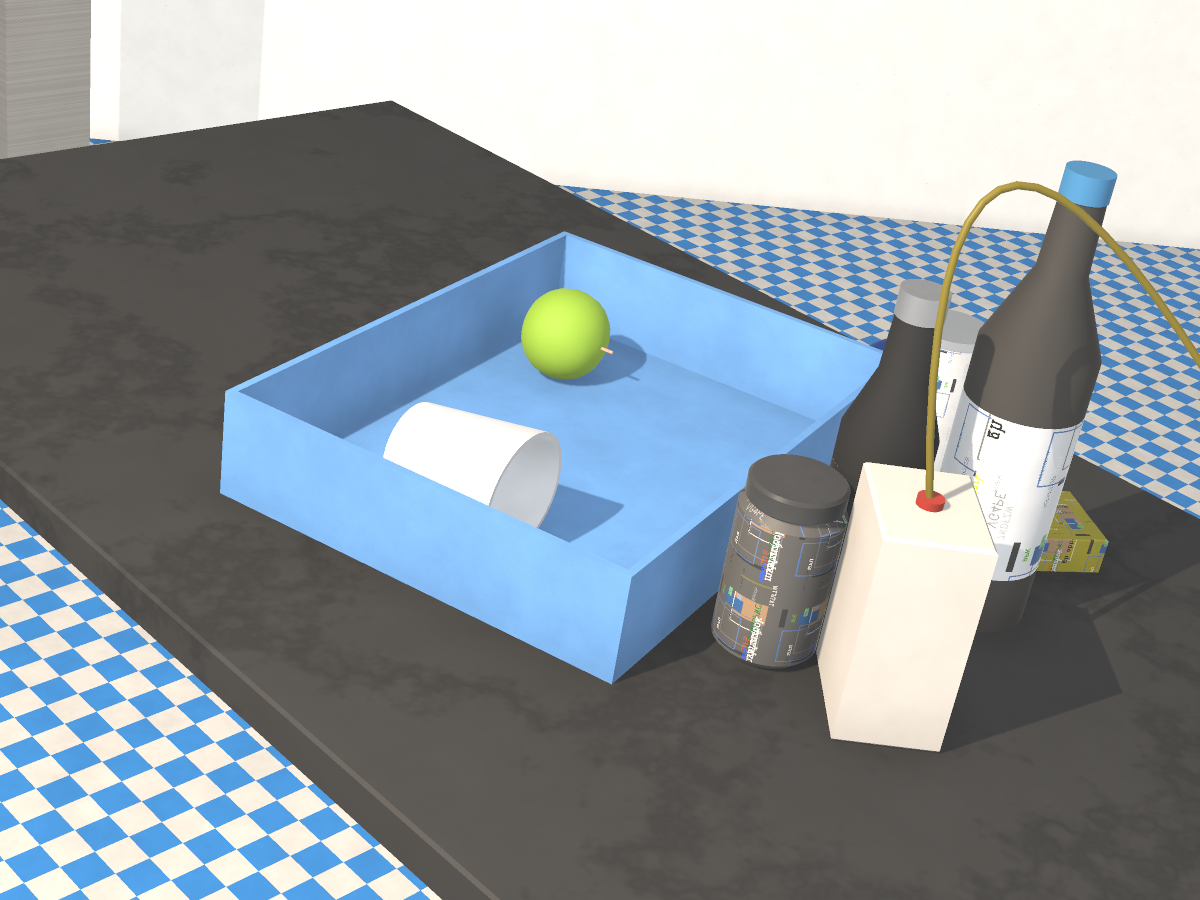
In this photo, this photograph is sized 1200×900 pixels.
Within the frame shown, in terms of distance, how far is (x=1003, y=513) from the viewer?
1.108 m

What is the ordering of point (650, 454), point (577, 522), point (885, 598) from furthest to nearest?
point (650, 454) → point (577, 522) → point (885, 598)

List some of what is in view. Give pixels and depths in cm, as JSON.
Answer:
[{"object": "jar", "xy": [781, 561], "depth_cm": 103.8}, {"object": "cup", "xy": [480, 458], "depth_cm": 109.7}]

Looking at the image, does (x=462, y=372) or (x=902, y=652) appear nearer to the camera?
(x=902, y=652)

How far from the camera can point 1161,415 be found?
3368 millimetres

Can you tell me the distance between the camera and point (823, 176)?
4.015 m

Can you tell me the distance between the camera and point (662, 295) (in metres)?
1.406

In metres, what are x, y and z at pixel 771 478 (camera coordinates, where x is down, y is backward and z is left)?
(0.017, -1.043, -0.100)

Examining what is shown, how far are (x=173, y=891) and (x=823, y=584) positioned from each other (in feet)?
3.701

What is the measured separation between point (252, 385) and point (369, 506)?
0.119 m

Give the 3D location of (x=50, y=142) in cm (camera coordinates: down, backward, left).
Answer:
(-46.6, -272.2, 83.4)

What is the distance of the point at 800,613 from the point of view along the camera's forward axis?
1.058 metres

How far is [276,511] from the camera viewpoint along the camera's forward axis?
1141mm

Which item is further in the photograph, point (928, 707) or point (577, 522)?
point (577, 522)

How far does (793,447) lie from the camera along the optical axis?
117.3cm

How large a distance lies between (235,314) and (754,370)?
0.405 meters

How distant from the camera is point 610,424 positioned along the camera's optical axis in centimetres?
131.8

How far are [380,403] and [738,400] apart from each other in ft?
0.926
